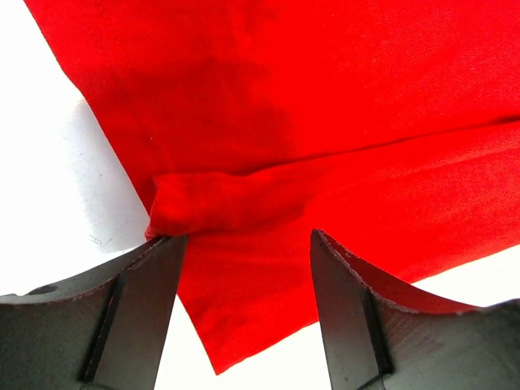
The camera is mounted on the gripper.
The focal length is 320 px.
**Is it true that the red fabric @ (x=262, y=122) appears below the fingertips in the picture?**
No.

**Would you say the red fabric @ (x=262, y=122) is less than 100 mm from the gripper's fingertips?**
Yes.

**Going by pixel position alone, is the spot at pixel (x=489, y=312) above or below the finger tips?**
Below.

